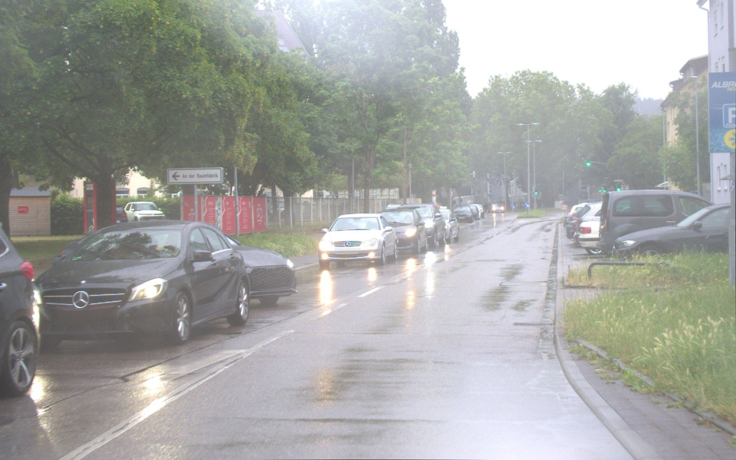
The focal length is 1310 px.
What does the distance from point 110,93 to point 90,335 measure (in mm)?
23485

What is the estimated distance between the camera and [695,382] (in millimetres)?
10041

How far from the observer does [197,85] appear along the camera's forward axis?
33801 millimetres

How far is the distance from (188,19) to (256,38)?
938cm

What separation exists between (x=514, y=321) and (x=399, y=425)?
8.94 metres

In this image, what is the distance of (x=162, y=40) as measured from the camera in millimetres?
32282

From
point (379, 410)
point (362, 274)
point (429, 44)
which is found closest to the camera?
point (379, 410)

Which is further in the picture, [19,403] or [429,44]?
[429,44]

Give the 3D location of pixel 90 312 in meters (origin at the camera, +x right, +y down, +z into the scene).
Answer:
(-3.01, 0.95, 14.35)

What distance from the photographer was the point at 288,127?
176ft

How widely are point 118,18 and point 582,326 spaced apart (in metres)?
18.9

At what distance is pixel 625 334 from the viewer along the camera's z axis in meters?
13.1

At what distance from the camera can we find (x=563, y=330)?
1565 centimetres

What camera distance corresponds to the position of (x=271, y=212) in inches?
2158

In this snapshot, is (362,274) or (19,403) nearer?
(19,403)

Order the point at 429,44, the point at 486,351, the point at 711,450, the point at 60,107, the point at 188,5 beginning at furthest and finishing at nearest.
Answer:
the point at 429,44 → the point at 188,5 → the point at 60,107 → the point at 486,351 → the point at 711,450

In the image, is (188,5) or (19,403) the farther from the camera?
(188,5)

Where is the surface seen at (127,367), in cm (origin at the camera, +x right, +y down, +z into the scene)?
(-255, 151, 1408)

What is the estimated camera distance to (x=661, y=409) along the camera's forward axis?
381 inches

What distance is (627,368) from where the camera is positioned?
39.7 feet

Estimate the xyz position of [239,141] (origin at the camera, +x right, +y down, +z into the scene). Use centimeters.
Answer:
(-364, -240, 3789)

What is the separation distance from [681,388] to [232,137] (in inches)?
1054

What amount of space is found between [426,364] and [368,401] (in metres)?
2.61
